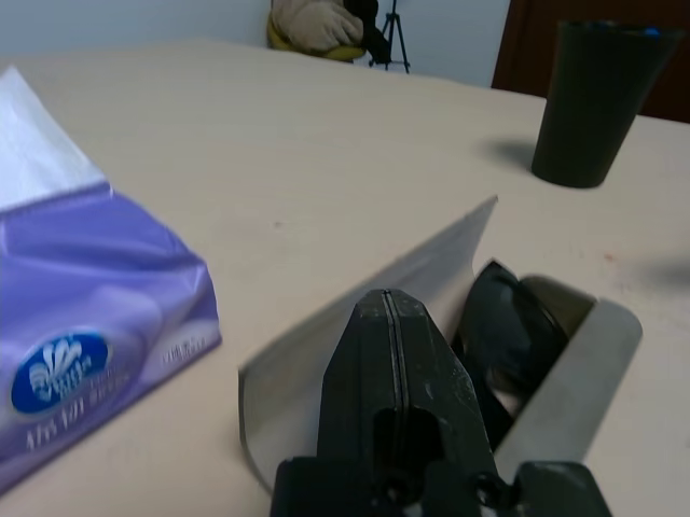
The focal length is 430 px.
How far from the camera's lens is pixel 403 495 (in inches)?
2.31

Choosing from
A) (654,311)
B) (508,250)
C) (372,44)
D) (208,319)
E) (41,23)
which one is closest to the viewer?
(208,319)

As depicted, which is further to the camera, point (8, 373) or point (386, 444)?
point (8, 373)

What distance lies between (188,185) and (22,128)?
0.17 m

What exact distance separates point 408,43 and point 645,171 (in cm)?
185.4

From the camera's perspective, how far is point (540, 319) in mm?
154

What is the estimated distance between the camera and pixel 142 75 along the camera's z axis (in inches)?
24.89

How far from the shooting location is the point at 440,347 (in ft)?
0.29

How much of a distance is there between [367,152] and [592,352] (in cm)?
28.5

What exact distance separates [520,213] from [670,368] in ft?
0.48

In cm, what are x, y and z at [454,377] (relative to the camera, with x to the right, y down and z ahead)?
(2.1, 2.3, 8.2)

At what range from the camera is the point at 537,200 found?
0.32 m

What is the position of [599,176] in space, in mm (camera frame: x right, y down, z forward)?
(206, -66, 339)

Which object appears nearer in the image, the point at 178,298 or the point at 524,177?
the point at 178,298

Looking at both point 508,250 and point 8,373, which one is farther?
point 508,250

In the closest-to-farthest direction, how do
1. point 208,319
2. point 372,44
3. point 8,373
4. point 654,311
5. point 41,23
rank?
point 8,373 < point 208,319 < point 654,311 < point 41,23 < point 372,44

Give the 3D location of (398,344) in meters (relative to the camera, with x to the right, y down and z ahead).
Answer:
(0.011, 0.018, 0.088)

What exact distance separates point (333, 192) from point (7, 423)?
9.58 inches

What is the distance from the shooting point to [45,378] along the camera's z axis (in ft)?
0.40

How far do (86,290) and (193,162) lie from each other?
24.8 cm

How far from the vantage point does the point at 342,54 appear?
154.8cm

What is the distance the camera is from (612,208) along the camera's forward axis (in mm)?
317

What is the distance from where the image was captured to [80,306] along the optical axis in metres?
0.13
